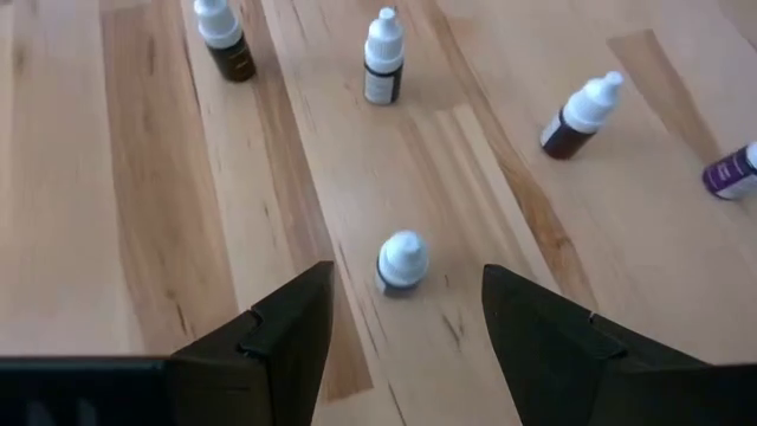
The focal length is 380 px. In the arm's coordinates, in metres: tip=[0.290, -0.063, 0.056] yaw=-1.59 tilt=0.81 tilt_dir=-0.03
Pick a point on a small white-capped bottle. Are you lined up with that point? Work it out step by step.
Small white-capped bottle: pixel (385, 43)
Where the gripper would land if lowered straight down: (405, 320)
Offset right in the image ~ -0.009 m
Offset up in the image ~ 0.104 m
Image right, in the arm's axes = (cos(yaw), sin(yaw)) = (cos(-1.59), sin(-1.59)) = (-0.019, -1.000)
Image up, in the arm's axes = (-sin(yaw), cos(yaw)) = (1.000, -0.019)
Move = offset right * image right + offset up * image up = -0.009 * (-0.019, -1.000) + 0.104 * (1.000, -0.019) = (0.104, 0.007) m
New position = tip + move = (0.290, -0.063) + (0.104, 0.007) = (0.394, -0.056) m
Length of the move = sqrt(0.104**2 + 0.007**2) = 0.104 m
Lined up (within 0.02 m)? 0.104 >= 0.02, so no
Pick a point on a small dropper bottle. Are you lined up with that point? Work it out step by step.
Small dropper bottle: pixel (221, 34)
Where the gripper would land if lowered straight down: (405, 320)
Offset right in the image ~ -0.082 m
Offset up in the image ~ 0.117 m
Image right, in the arm's axes = (cos(yaw), sin(yaw)) = (cos(-1.59), sin(-1.59)) = (-0.019, -1.000)
Image up, in the arm's axes = (-sin(yaw), cos(yaw)) = (1.000, -0.019)
Move = offset right * image right + offset up * image up = -0.082 * (-0.019, -1.000) + 0.117 * (1.000, -0.019) = (0.119, 0.080) m
New position = tip + move = (0.290, -0.063) + (0.119, 0.080) = (0.409, 0.017) m
Length of the move = sqrt(0.119**2 + 0.080**2) = 0.143 m
Lined up (within 0.02 m)? 0.143 >= 0.02, so no
